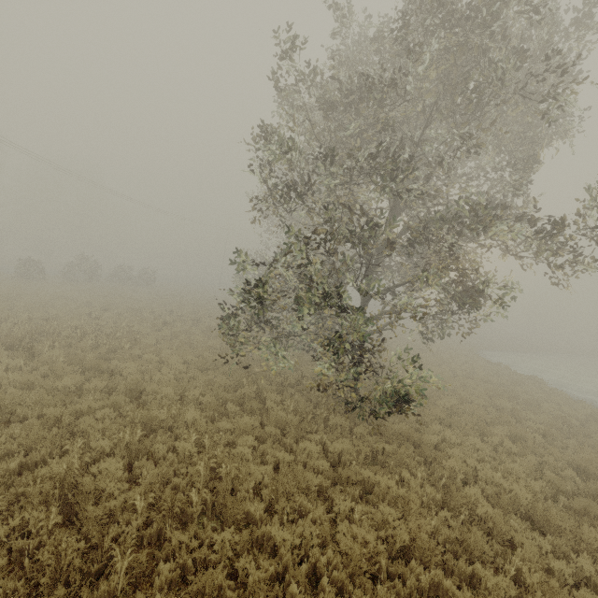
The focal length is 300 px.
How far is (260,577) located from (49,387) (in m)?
8.33

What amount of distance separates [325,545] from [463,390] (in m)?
14.2

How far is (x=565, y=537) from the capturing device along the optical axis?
6387 millimetres

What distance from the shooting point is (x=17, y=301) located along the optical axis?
19.4m

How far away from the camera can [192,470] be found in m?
6.39

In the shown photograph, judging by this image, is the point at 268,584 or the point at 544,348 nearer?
the point at 268,584

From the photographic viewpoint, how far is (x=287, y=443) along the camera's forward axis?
8523mm

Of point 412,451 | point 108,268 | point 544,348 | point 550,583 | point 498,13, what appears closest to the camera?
point 550,583

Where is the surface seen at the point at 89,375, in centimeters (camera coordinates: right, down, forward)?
(-739, 268, 1053)

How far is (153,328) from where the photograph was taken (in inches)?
693

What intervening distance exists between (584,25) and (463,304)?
8344 millimetres

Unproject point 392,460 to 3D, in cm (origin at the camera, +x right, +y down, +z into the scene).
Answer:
(258, 442, 820)

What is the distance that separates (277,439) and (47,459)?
5.40 metres

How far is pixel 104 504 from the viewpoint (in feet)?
17.4

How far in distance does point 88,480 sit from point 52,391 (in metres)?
5.24

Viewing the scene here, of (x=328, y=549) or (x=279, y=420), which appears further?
(x=279, y=420)

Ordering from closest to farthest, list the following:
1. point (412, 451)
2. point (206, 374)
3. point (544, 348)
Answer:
point (412, 451), point (206, 374), point (544, 348)

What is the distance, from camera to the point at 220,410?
32.1ft

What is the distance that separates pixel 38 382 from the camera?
8953mm

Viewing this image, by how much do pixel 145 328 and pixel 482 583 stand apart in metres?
17.6

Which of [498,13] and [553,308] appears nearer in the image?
[498,13]

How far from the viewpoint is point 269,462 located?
7.54 m
